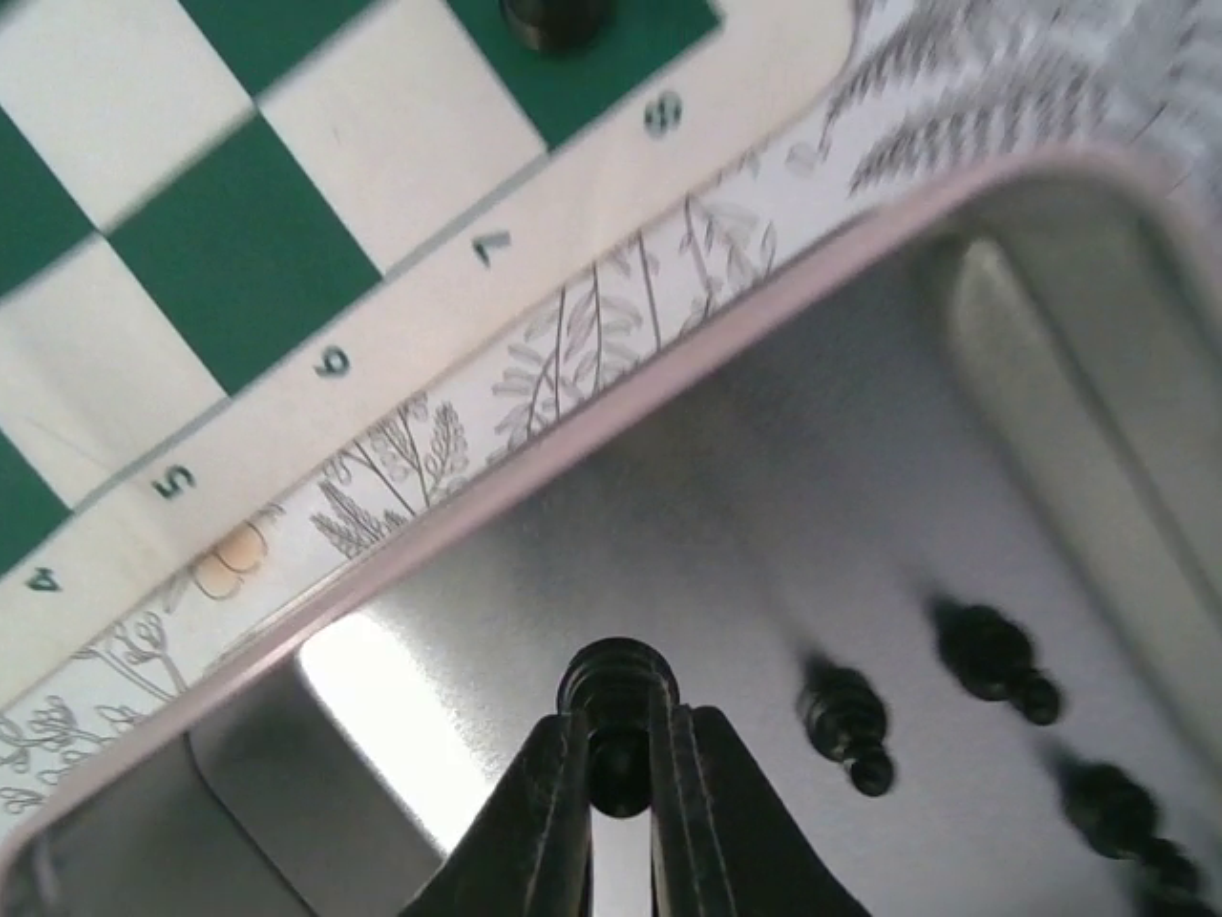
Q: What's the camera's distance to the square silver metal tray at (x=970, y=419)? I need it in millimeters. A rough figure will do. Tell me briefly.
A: Estimated at 150 mm.
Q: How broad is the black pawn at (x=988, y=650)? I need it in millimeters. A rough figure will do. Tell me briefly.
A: Probably around 15 mm.
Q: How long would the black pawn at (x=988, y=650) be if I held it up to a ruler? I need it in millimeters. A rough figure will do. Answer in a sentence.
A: It measures roughly 29 mm.
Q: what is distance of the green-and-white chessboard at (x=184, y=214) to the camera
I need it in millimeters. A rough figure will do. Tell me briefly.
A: 146 mm.
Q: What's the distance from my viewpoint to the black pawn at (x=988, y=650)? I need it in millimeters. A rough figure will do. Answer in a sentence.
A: The camera is 147 mm from the black pawn at (x=988, y=650).
